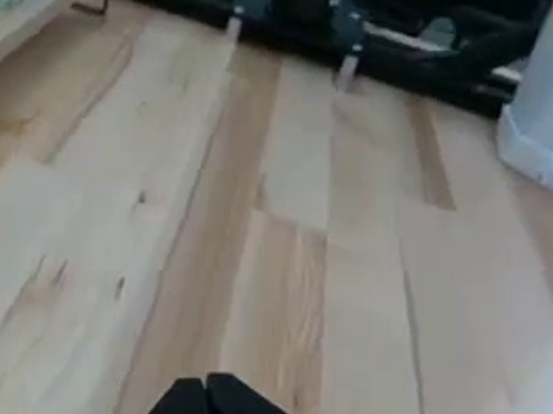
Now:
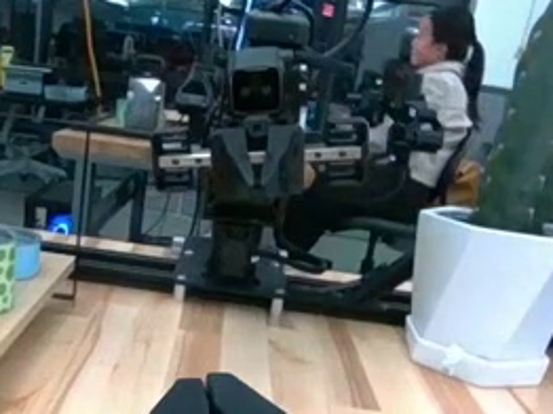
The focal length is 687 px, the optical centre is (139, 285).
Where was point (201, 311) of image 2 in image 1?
[257, 56]
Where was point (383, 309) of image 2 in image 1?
[475, 92]
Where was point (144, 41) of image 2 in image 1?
out of view
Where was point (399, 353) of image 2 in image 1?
[485, 150]
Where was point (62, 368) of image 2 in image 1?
[76, 94]
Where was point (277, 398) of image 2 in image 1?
[334, 174]
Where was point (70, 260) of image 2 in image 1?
out of view
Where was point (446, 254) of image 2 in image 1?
out of view
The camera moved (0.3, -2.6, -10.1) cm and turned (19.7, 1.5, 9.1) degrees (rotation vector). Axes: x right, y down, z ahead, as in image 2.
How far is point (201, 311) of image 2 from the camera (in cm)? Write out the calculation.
In image 1: (257, 56)
Lens distortion: small
Without the rotation = (257, 56) rotated by (-19.7, -1.5, -9.1) degrees = (215, 286)
Disparity in y = 286 - 311 = -25 px
Pixels from centre = 286 - 285 = 1 px
Depth = (focal length · move down - pixels from centre · move ahead) / disparity = (687 · (-2.6) - 1 · (-10.1)) / (-25) = (-1786.2 - (-10.1)) / (-25) = -1776.1 / (-25) = 71.0 cm
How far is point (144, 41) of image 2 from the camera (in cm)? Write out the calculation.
In image 1: out of view, so can't triangulate
Depth ≈ 361.6 cm
